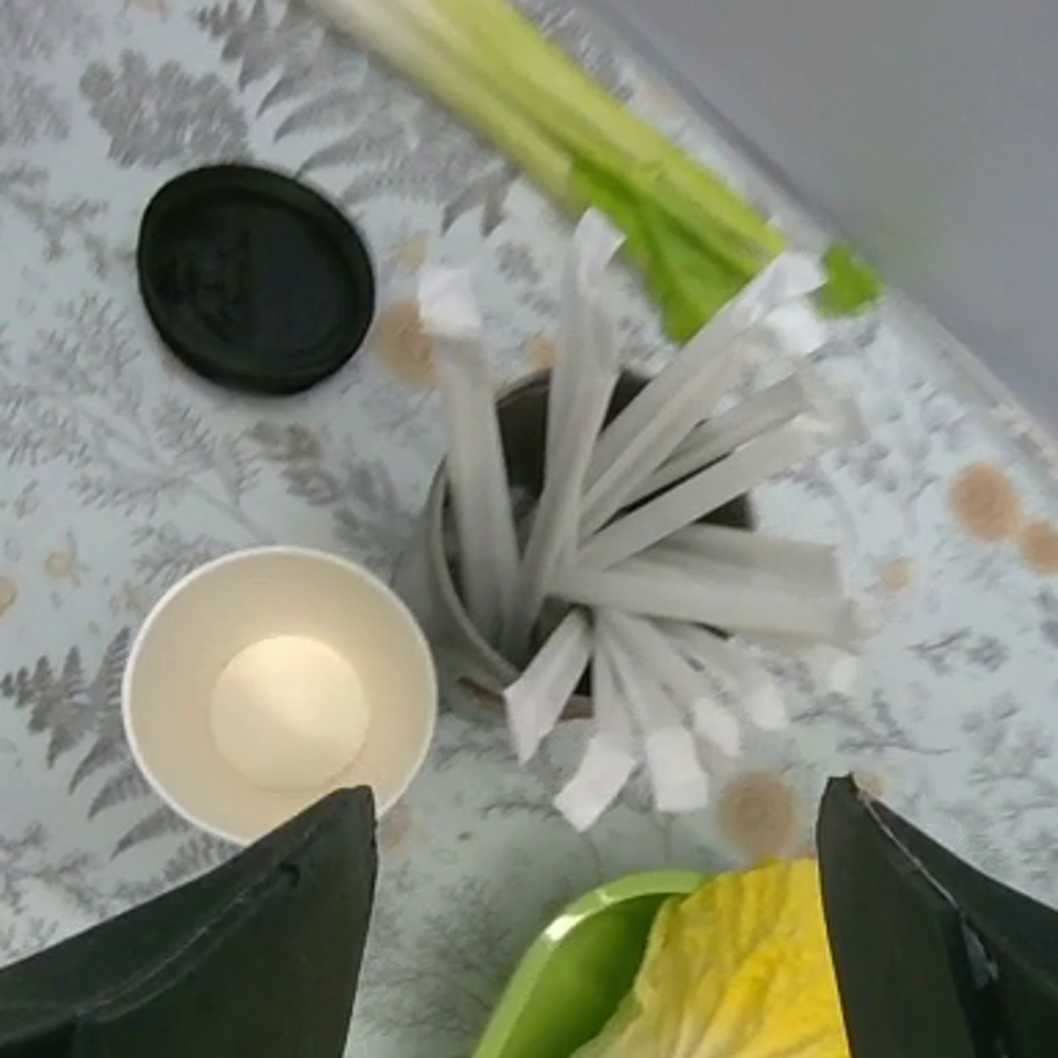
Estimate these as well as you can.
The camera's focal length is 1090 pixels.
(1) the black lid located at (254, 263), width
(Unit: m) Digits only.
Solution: 0.089
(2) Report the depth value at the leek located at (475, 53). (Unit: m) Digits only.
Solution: 0.469
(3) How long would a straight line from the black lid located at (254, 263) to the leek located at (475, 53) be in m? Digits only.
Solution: 0.138
